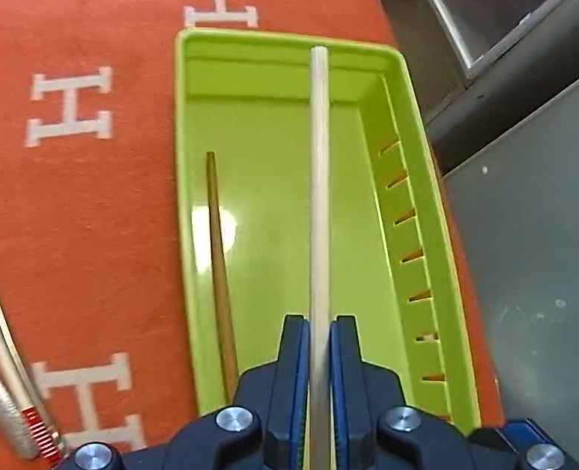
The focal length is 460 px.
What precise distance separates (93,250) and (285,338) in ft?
0.426

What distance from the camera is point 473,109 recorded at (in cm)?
69.2

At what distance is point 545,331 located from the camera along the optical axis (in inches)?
24.03

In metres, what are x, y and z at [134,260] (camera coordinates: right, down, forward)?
(-0.073, 0.013, 0.207)

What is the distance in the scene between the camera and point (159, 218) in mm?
216

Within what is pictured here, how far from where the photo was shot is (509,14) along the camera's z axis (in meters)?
0.543

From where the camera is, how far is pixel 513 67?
575 millimetres

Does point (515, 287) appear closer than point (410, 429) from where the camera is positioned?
No

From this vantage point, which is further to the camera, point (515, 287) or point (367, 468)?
point (515, 287)

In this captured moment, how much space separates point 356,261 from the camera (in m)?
0.237

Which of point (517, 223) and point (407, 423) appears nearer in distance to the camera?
point (407, 423)

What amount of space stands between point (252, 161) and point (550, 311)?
1.848 ft

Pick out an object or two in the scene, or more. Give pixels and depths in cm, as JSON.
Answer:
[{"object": "orange cloth", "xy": [87, 212], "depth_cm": 20.6}, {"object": "green tray", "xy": [409, 153], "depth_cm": 22.9}]

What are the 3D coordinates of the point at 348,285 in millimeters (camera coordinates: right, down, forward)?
(30, 26, 232)

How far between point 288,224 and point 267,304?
1.65 inches

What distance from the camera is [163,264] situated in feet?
0.692

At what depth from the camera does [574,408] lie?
0.564m

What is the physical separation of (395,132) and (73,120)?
0.171 m
